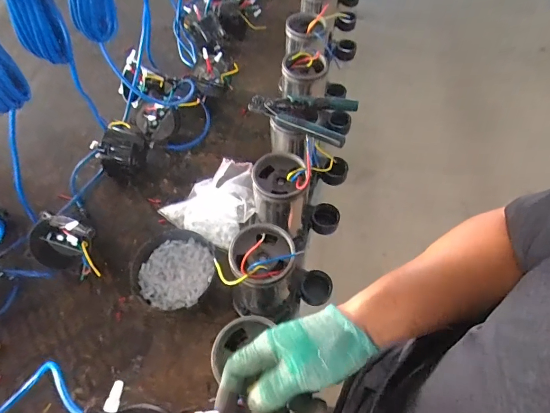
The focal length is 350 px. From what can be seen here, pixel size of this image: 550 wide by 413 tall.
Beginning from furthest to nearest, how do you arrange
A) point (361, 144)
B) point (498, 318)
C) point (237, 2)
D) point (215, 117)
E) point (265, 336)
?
point (361, 144) > point (237, 2) > point (215, 117) > point (265, 336) > point (498, 318)

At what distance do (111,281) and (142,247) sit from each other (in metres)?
0.077

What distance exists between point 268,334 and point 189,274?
328mm

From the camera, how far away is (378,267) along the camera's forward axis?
155.7 cm

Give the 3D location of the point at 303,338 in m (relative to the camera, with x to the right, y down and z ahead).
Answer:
(0.026, 0.120, 0.318)

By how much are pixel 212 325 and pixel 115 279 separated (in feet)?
0.651

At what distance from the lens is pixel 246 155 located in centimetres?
80.1

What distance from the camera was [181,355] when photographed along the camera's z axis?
577 mm

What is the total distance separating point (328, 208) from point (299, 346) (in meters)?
0.404

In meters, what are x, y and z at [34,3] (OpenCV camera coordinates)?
(-0.287, -0.243, 0.428)

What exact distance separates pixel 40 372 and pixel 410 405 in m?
0.439

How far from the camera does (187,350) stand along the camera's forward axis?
0.580 m

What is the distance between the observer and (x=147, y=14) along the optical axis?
2.261ft

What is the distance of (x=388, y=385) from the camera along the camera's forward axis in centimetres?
37.8

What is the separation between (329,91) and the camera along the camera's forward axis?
0.851 metres

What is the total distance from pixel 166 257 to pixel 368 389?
40.7 cm

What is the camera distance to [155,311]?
595 mm

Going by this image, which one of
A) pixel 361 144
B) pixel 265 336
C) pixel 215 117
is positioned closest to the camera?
pixel 265 336

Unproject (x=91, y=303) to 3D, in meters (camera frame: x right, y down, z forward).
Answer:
(-0.316, 0.167, 0.614)

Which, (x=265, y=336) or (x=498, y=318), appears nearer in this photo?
(x=498, y=318)

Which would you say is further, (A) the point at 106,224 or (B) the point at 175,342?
(A) the point at 106,224

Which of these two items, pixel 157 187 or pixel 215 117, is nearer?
pixel 157 187

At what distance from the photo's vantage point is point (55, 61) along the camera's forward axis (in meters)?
0.490
